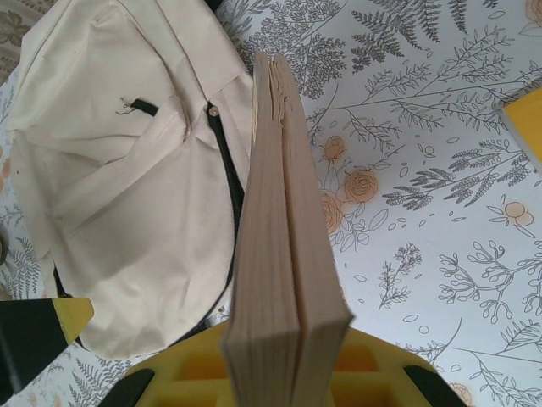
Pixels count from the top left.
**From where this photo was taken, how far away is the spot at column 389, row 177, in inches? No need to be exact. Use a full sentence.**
Seen from the camera, the spot at column 389, row 177 lies at a depth of 10 in.

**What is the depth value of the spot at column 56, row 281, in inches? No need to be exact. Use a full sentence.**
Measured from the camera, the spot at column 56, row 281 is 16 in away.

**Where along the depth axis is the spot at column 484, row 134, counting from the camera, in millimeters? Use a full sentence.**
The distance from the camera to the spot at column 484, row 134 is 227 mm.

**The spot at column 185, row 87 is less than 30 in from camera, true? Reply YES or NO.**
YES

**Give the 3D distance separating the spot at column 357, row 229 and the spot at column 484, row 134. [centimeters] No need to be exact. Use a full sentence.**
Measured in 3D, the distance from the spot at column 357, row 229 to the spot at column 484, row 134 is 11 cm.

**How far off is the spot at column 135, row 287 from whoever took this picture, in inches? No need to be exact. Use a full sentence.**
The camera is separated from the spot at column 135, row 287 by 13 in.

